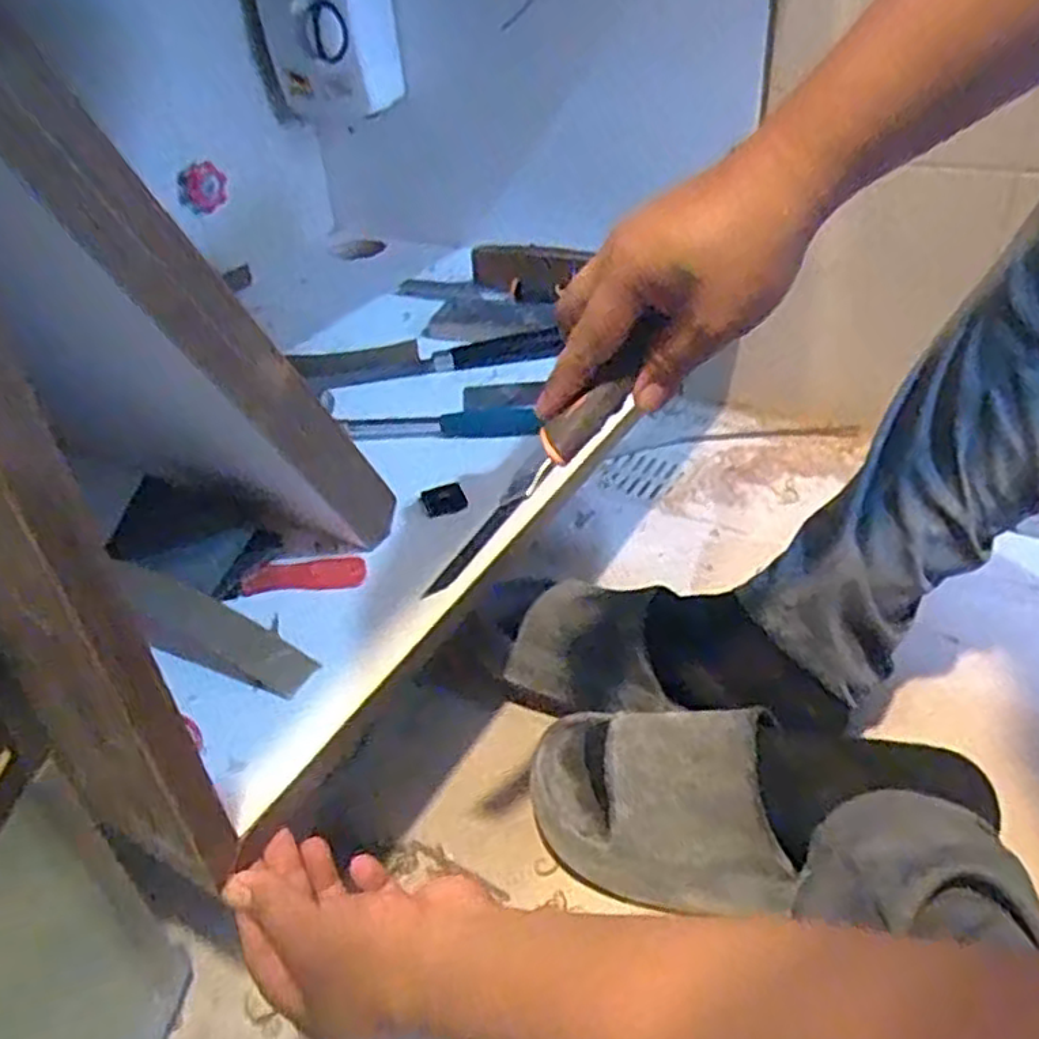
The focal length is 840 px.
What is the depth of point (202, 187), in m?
0.959
